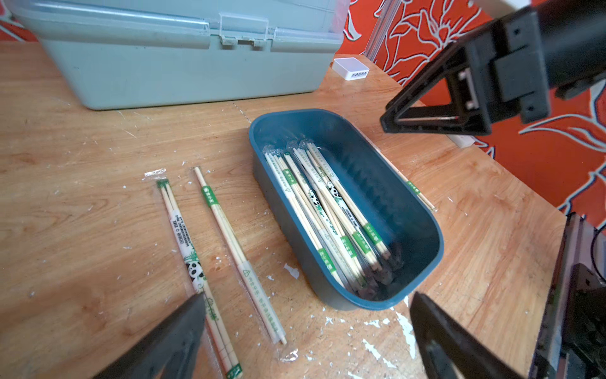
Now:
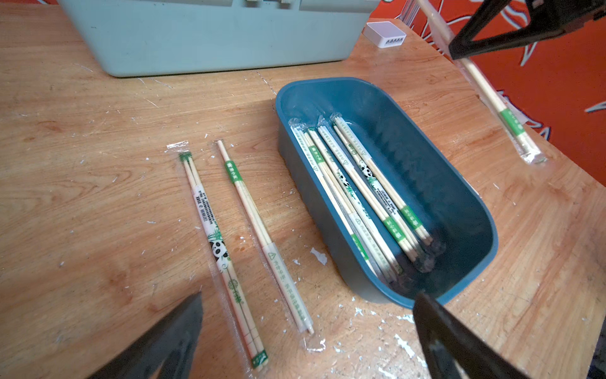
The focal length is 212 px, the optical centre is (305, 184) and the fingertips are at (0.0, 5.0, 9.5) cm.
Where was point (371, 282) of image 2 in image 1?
[337, 292]
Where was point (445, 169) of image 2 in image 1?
[401, 187]
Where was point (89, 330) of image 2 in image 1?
[59, 358]
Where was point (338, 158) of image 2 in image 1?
[309, 179]
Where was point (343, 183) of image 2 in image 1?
[313, 203]
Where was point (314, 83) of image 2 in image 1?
[285, 114]
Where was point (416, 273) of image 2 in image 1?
[379, 281]
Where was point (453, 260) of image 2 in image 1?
[409, 266]
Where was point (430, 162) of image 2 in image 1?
[389, 181]
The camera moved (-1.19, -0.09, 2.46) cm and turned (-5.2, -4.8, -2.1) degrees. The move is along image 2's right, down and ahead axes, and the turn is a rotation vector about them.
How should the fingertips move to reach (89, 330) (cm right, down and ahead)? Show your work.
Same point in image 1: (59, 358)
Lens distortion: small
Corrected for the turn = (59, 358) rotated by (5.2, 4.8, 2.1) degrees = (105, 308)
Disparity in y = 308 - 330 = -22 px
Pixels from centre = 308 - 184 = 124 px
Depth = (focal length * move down - pixels from centre * move ahead) / disparity = (212 * (-0.09) - 124 * 2.46) / (-22) = (-19.08 - 305.04) / (-22) = -324.12 / (-22) = 14.7 cm
Right of the camera ≈ -15.1 cm
Down from the camera ≈ 9.5 cm
Offset = (right, down, depth) - fingertips = (-15.1, 9.5, 14.7) - (0.0, 5.0, 9.5) = (-15.1, 4.5, 5.2) cm
Would closing now pinch that exact spot? no
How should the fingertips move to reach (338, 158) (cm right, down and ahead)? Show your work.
Same point in image 1: (309, 179)
Lens distortion: small
Corrected for the turn = (309, 179) rotated by (5.2, 4.8, 2.1) degrees = (327, 160)
Disparity in x = 327 - 338 = -11 px
Pixels from centre = 327 - 305 = 22 px
Depth = (focal length * move right - pixels from centre * move ahead) / disparity = (212 * (-1.19) - 22 * 2.46) / (-11) = (-252.28 - 54.12) / (-11) = -306.4 / (-11) = 27.9 cm
Right of the camera ≈ 4.3 cm
Down from the camera ≈ -3.2 cm
Offset = (right, down, depth) - fingertips = (4.3, -3.2, 27.9) - (0.0, 5.0, 9.5) = (4.3, -8.2, 18.4) cm
Would closing now pinch that exact spot? no
